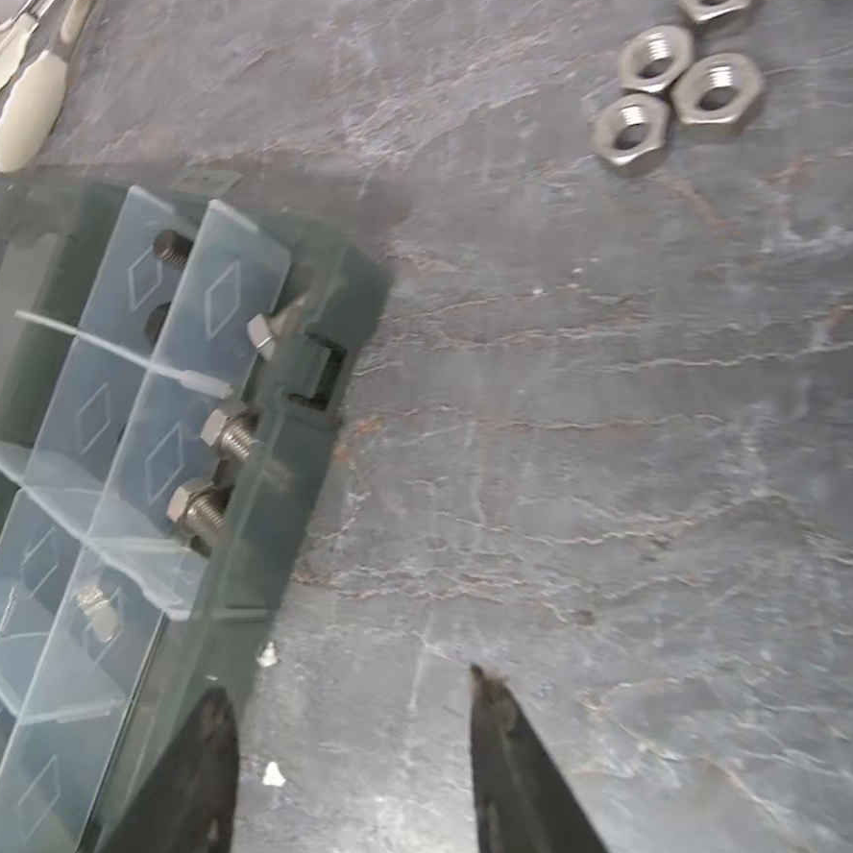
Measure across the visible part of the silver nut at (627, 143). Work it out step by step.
Physical size ~ 2.7 cm
Edge pixels: (624, 172), (635, 94)
Size in the image = sqrt((635 - 624)**2 + (172 - 94)**2) = 79 px
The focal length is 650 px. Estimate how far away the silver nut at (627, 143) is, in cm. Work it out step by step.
Distance = focal length * physical size / size in the image = 650 * 2.7 / 79 = 22.2 cm
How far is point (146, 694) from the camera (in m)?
0.30
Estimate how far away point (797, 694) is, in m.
0.18
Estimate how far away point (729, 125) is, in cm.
21.9
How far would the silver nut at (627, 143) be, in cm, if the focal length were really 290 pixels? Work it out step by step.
Distance = focal length * physical size / size in the image = 290 * 2.7 / 79 = 9.9 cm
